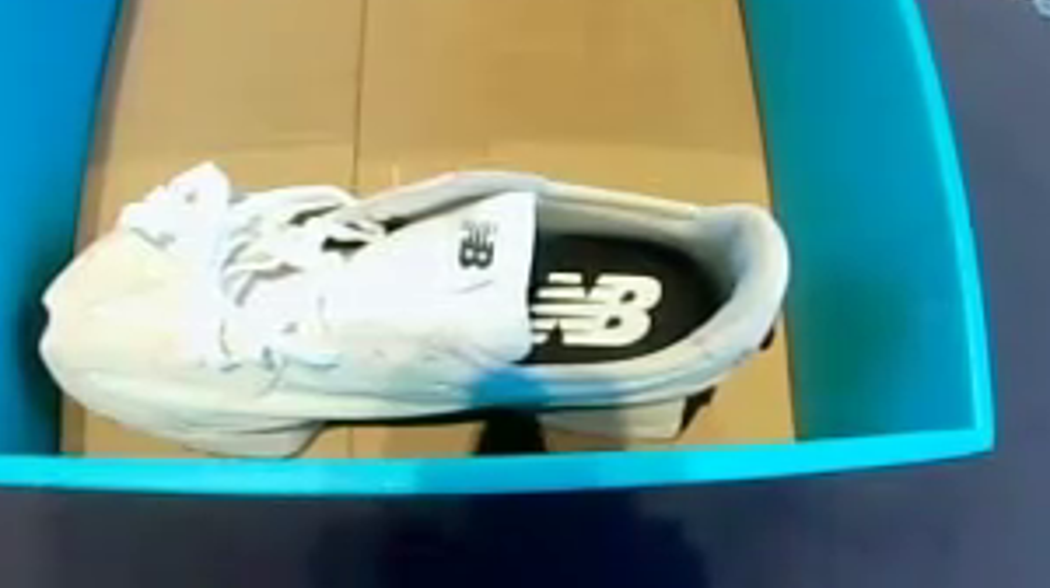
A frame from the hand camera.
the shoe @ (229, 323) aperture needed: 8 cm
